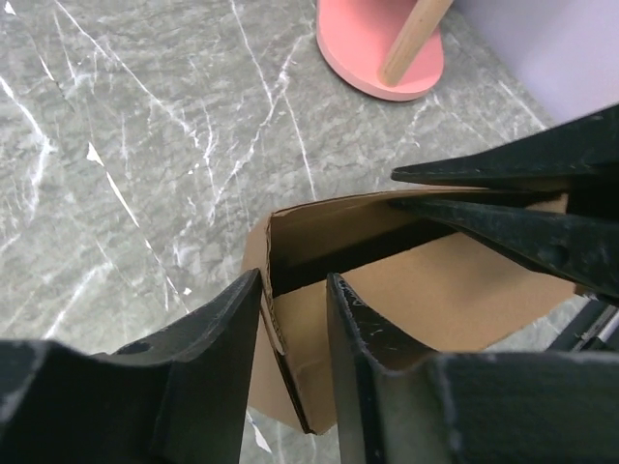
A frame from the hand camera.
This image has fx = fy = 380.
deeper object, the spot at pixel [73, 305] vs the spot at pixel [444, 28]: spot at pixel [444, 28]
the spot at pixel [88, 319] camera range (cm): 30.7
d(the spot at pixel [88, 319], the spot at pixel [30, 96]) (cm): 23.1
camera range to the spot at pixel [30, 96] (cm): 36.4
